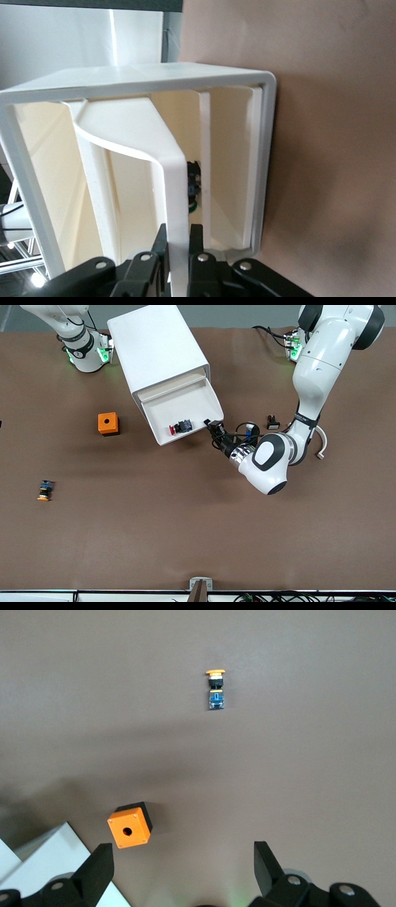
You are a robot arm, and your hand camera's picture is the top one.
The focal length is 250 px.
Is the gap between the camera and the button @ (x=193, y=183) smaller than 80 centimetres? Write 1 for yes and 0 for no. -> 1
Hey, which is nearer the camera, pixel (x=113, y=73) or pixel (x=69, y=86)? -> Closer: pixel (x=69, y=86)
Tell me how far it is between the button @ (x=193, y=183) and pixel (x=233, y=233). -> The distance is about 13.5 centimetres.
Now find how far pixel (x=68, y=268) is from pixel (x=245, y=281). -> I'd say 29.2 centimetres.
How far into the scene is pixel (x=245, y=281), counting from the camera? -> It's roughly 10.2 centimetres from the lens.
Using depth, how far is pixel (x=69, y=86) from pixel (x=246, y=199)? -> Estimated: 26.1 centimetres.
Tell me whether pixel (x=68, y=268) is closer to the camera than pixel (x=233, y=233). Write 1 for yes and 0 for no. -> 1
What's the distance from my viewpoint to pixel (x=240, y=186)? -> The depth is 37.2 centimetres.
